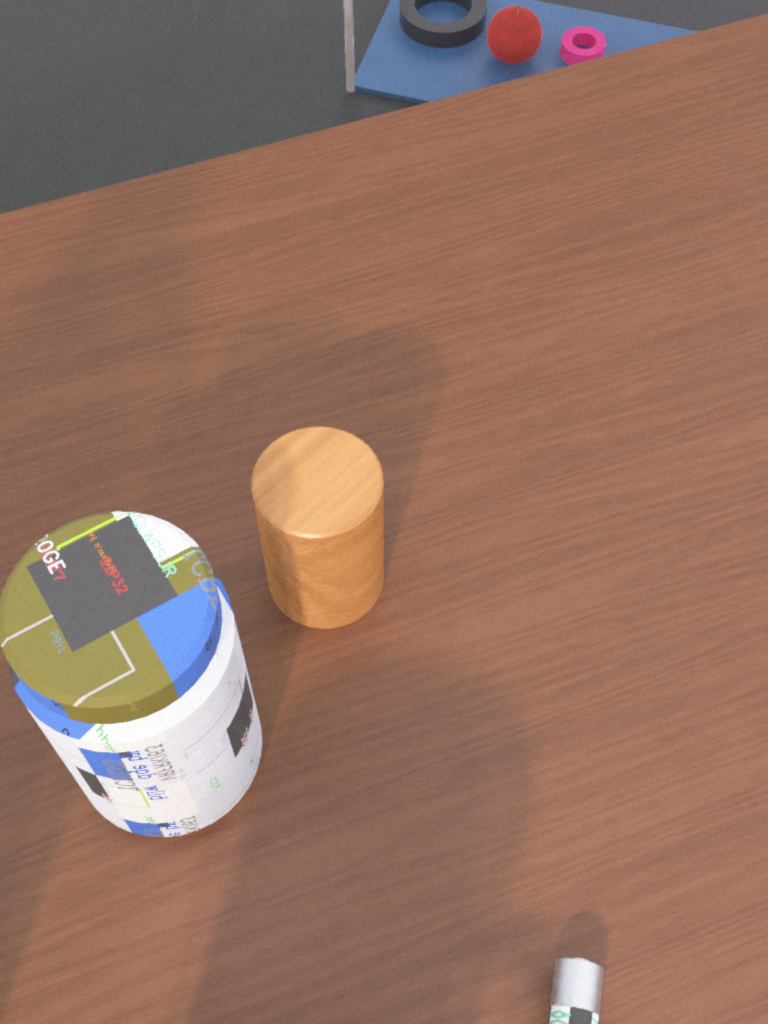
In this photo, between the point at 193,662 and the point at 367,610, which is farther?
the point at 367,610

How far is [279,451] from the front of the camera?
38.2 centimetres

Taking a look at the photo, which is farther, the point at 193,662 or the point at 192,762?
the point at 192,762

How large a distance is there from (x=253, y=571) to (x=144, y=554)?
0.12 m

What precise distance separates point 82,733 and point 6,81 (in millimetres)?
1465

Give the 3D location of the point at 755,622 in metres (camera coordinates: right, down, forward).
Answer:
(0.130, 0.039, 0.424)

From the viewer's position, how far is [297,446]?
38.3 cm

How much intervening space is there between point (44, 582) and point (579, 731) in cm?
18.7

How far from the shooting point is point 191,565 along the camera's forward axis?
31.1 centimetres

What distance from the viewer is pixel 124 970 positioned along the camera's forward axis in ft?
1.20

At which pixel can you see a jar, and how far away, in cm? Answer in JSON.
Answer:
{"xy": [134, 670], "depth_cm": 29.6}

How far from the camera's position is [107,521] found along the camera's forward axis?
318 mm

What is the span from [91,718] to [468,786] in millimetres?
143

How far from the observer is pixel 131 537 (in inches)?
12.41

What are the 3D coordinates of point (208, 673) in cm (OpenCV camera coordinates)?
(-4.5, 4.2, 31.4)

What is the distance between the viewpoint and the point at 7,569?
17.13 inches

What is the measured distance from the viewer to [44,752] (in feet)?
1.31
